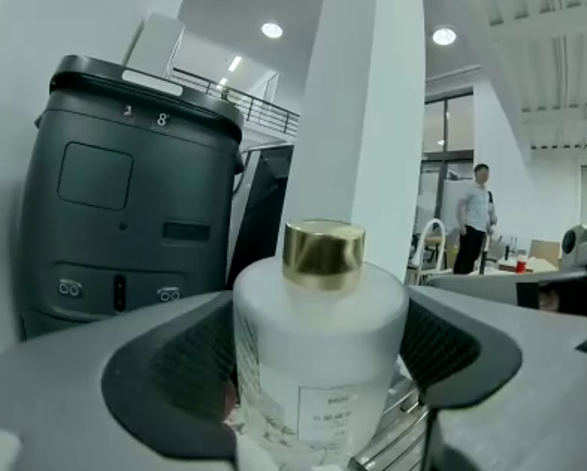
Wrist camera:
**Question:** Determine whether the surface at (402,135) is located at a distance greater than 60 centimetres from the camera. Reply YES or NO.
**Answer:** NO

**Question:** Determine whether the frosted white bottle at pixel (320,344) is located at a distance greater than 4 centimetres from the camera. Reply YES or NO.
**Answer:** YES

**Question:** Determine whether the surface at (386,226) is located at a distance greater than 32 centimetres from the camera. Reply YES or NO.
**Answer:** YES

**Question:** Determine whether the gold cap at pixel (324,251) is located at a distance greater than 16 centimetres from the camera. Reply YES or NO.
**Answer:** NO

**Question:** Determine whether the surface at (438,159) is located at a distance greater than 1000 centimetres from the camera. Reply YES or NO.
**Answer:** NO

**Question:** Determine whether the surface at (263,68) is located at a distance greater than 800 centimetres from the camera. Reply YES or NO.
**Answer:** NO

